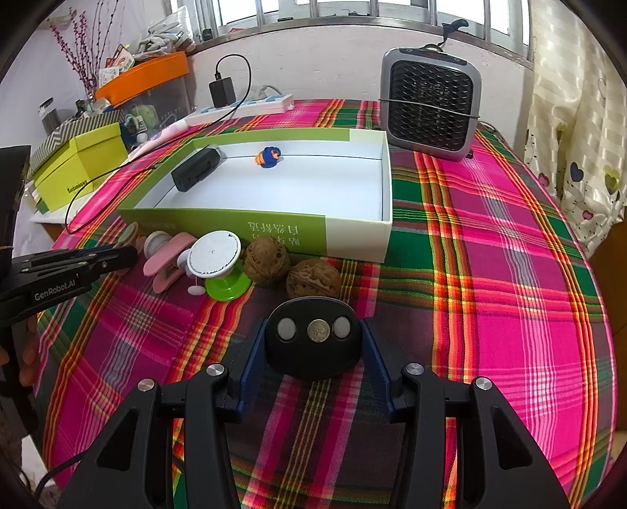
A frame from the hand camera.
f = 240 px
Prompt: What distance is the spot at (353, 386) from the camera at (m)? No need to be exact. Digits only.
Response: 0.11

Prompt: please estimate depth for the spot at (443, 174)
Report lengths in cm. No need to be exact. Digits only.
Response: 22

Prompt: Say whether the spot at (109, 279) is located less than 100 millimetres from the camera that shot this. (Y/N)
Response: N.

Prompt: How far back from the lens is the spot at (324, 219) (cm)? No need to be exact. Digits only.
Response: 14

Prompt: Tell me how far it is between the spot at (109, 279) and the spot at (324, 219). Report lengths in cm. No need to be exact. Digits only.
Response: 20

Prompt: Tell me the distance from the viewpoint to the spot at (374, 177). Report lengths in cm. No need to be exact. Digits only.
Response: 22

